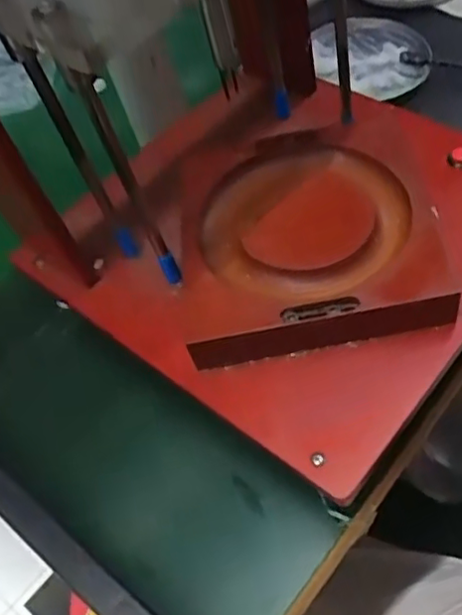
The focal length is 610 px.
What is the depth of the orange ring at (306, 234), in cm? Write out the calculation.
Edge pixels: (200, 226), (411, 226)
Physical span ≈ 13.6 cm
Apparent span = 411 − 200 = 211 px
Distance = focal length × physical span / apparent span = 610 × 13.6 / 211 = 39.3 cm
